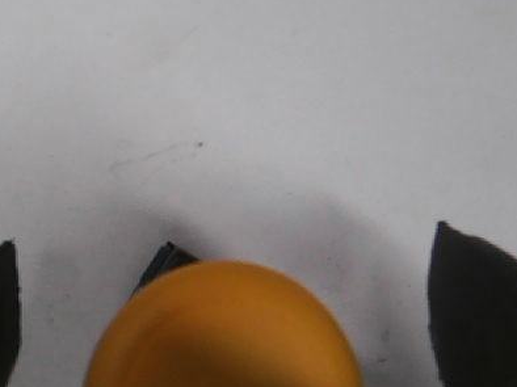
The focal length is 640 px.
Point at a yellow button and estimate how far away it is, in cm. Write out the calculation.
Pixel: (223, 374)
Endpoints: (88, 369), (358, 369)
Apparent size = 358 - 88 = 270 px
Actual size ≈ 3.8 cm
Depth = focal length * actual size / apparent size = 640 * 3.8 / 270 = 9.0 cm
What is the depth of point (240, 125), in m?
0.174
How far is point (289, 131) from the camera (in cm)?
17.5
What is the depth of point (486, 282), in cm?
10.0
